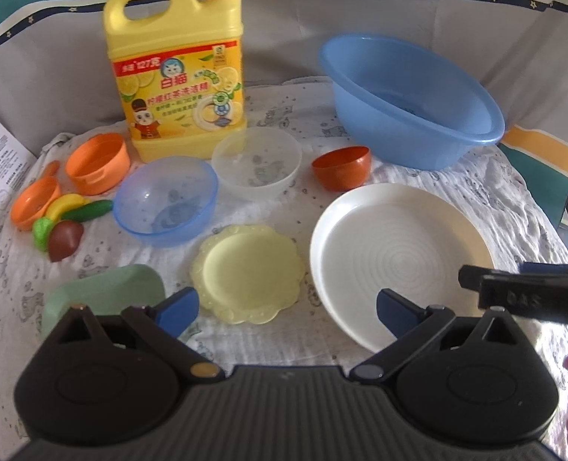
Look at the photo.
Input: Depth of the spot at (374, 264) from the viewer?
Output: ~24.7 centimeters
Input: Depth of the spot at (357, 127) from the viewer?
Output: ~32.1 centimeters
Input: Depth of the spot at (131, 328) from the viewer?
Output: ~7.7 centimeters
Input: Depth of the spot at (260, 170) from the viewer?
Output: ~31.5 centimeters
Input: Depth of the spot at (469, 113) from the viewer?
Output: ~33.4 centimeters
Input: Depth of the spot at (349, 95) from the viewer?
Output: ~28.5 centimeters
